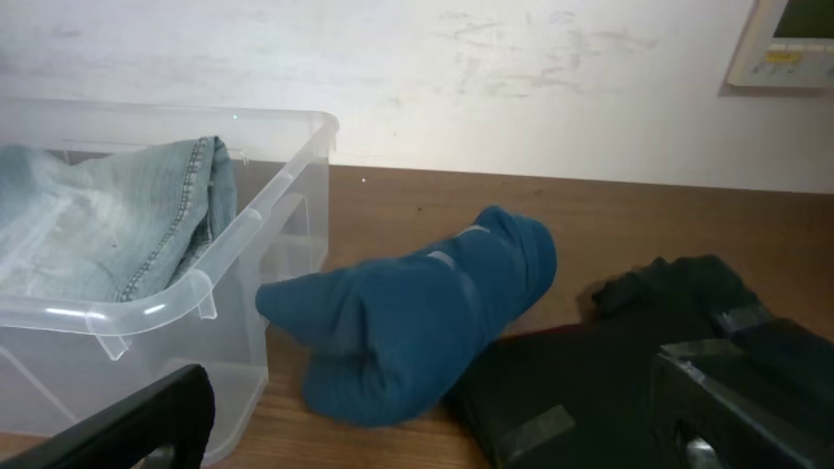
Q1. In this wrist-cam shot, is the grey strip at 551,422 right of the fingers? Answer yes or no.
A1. yes

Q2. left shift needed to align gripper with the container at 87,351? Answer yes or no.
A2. yes

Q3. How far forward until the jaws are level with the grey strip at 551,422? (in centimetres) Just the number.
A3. 8.4

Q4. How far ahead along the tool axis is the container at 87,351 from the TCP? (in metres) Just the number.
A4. 0.072

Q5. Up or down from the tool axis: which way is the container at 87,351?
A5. down

